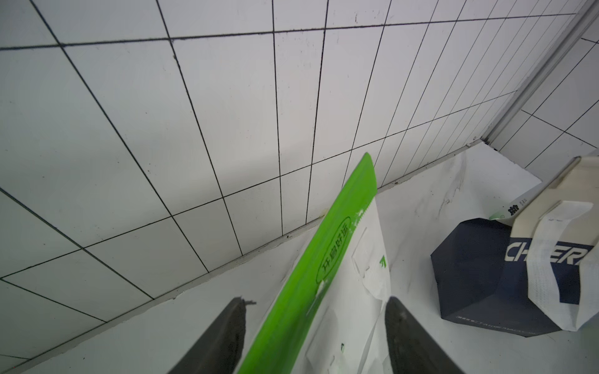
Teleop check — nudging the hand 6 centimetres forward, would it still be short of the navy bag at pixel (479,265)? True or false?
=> true
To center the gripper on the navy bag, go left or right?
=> right
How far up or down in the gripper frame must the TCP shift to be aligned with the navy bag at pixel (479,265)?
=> down: 10.9 centimetres
